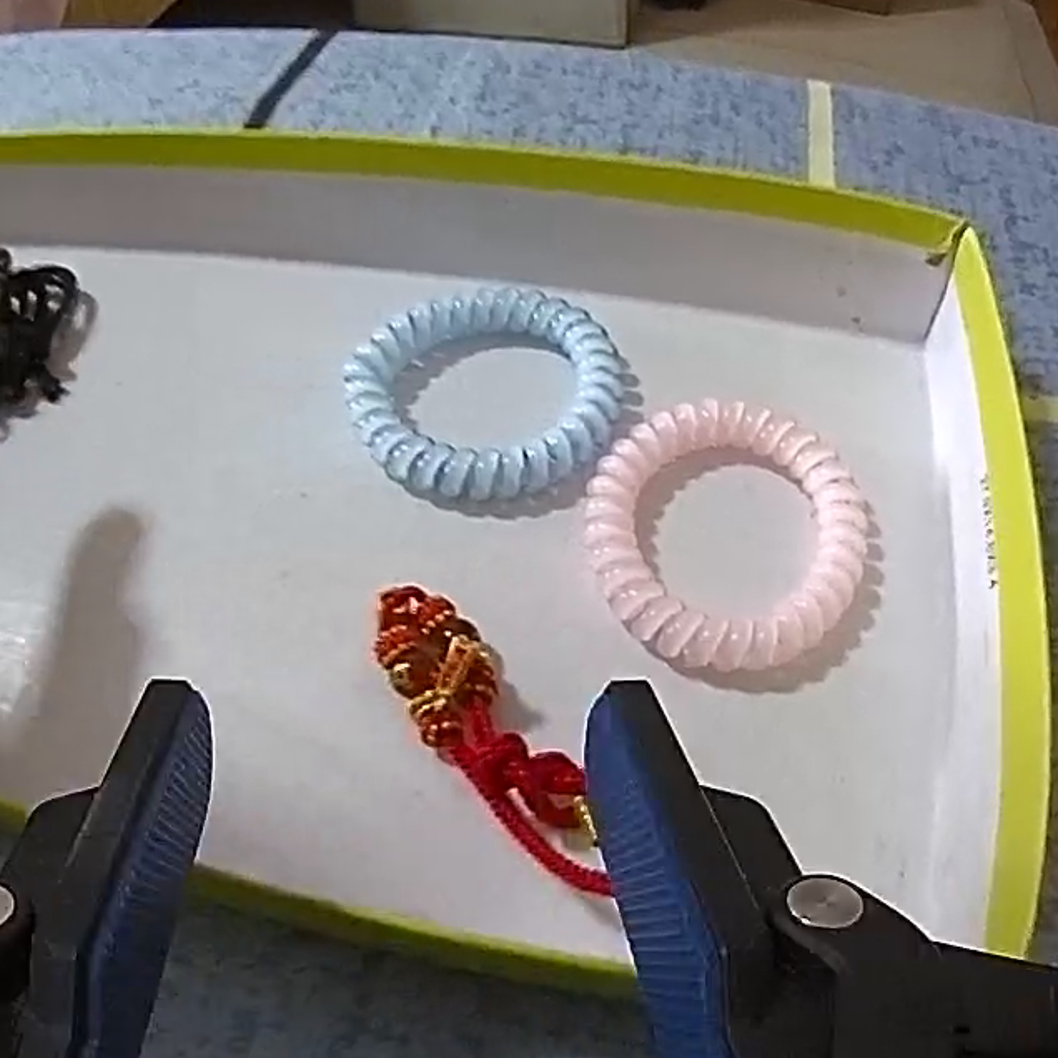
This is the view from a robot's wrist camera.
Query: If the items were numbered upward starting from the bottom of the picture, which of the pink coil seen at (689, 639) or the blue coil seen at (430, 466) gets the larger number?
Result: The blue coil.
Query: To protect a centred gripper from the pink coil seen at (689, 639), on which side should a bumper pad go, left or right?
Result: Right.
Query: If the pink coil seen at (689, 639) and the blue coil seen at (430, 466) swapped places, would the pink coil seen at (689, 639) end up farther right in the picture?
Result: No.
